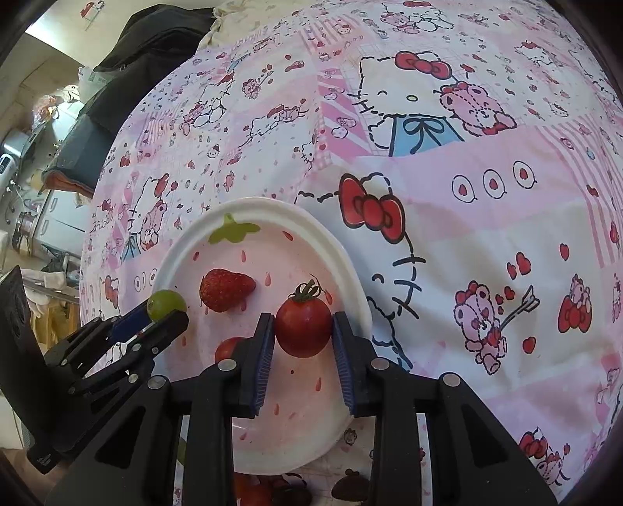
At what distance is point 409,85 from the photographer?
138 mm

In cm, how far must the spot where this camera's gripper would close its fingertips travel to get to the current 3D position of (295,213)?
6.6

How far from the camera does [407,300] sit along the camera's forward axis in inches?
4.50

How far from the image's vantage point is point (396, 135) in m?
0.13

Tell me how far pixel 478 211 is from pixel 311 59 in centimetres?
25.2

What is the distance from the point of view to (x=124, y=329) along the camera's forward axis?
146 millimetres

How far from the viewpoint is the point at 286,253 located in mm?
160

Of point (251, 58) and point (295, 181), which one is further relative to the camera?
point (251, 58)

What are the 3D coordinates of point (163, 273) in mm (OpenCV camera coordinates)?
(-127, 13, 195)

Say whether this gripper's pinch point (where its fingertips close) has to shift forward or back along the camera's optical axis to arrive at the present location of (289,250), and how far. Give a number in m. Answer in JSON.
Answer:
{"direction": "forward", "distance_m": 0.029}

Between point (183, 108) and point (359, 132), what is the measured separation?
350 millimetres

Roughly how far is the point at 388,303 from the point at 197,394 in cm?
9.9

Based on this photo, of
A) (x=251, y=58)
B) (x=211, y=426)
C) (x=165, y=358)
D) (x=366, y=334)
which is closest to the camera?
(x=211, y=426)

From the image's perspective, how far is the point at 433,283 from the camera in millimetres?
109

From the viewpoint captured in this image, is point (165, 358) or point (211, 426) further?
point (165, 358)

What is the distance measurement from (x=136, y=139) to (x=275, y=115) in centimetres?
30.5

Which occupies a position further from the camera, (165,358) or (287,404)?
(165,358)

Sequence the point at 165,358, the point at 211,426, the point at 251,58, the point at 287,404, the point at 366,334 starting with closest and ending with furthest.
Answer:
the point at 211,426 → the point at 366,334 → the point at 287,404 → the point at 165,358 → the point at 251,58

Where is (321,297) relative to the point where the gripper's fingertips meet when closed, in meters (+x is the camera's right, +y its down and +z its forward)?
(0.011, -0.013, 0.013)

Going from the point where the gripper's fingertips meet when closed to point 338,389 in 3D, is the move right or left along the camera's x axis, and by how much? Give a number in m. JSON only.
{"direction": "right", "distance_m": 0.019}

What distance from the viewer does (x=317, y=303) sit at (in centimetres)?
11.6

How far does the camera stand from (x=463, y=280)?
10.1cm

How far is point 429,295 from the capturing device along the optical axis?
0.11m

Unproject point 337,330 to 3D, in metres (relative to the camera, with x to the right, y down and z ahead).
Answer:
(0.016, 0.032, 0.103)

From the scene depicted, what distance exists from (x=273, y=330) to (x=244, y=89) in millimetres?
305

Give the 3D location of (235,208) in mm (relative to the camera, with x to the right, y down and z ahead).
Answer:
(-50, -38, 173)

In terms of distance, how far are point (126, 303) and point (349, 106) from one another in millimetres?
313
